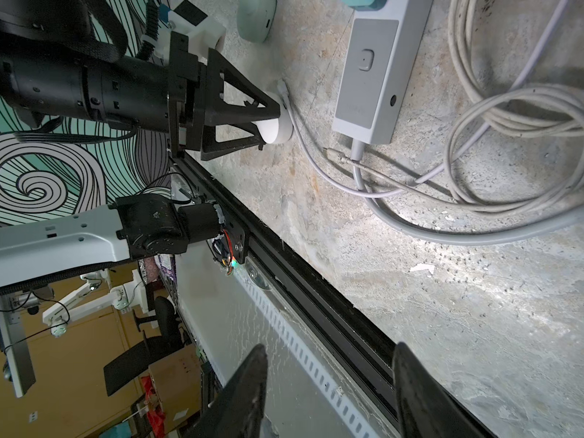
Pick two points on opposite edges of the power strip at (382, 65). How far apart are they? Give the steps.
Actual span ≈ 5.0 cm
Opposite edges: (346, 55), (410, 74)
Apparent span = sqrt((410 - 346)^2 + (74 - 55)^2) = 67 px
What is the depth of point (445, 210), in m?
0.19
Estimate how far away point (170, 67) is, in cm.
20.1
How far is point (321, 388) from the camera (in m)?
0.33
